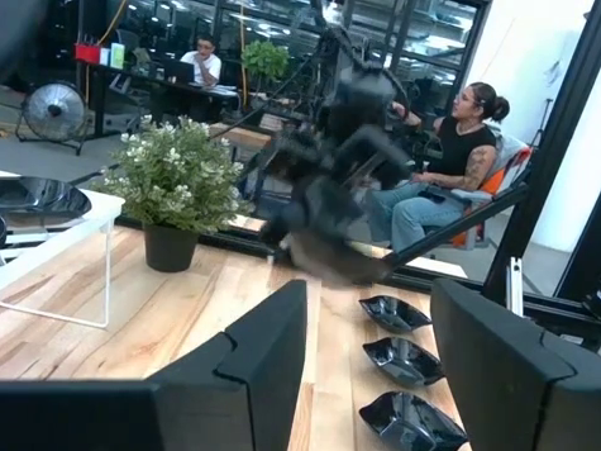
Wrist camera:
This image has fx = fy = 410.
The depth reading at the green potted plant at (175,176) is 52.8 cm.
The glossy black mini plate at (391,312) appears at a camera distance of 60.9 cm.
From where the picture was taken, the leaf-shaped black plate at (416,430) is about 40.5 cm away.
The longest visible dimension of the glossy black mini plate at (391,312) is 9.3 cm.
